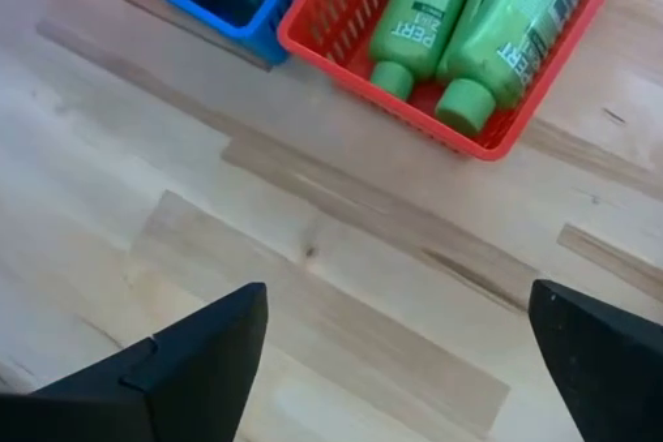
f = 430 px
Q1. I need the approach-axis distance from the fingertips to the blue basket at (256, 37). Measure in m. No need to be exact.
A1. To be level with the blue basket at (256, 37), the gripper must still advance 0.11 m.

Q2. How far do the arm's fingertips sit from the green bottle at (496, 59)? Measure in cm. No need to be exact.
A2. The straight-line distance between the gripper tips and the green bottle at (496, 59) is 12 cm.

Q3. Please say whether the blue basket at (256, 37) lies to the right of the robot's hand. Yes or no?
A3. no

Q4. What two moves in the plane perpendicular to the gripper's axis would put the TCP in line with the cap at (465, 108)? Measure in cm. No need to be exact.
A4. To line the gripper up with the cap at (465, 108) in its own frame, it should move 3 cm right and 4 cm up.

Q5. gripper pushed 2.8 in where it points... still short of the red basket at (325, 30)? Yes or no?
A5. yes

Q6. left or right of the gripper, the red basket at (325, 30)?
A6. The red basket at (325, 30) is positioned to the gripper's left.

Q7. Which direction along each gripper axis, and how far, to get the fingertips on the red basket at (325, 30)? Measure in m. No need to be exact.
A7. The fingertips will meet the red basket at (325, 30) after a gripper-frame move of 0.03 m left, 0.08 m up and 0.13 m forward.

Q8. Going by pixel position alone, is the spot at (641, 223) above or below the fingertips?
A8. The spot at (641, 223) appears above the fingertips in the picture.

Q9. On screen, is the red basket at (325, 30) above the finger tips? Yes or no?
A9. Yes.

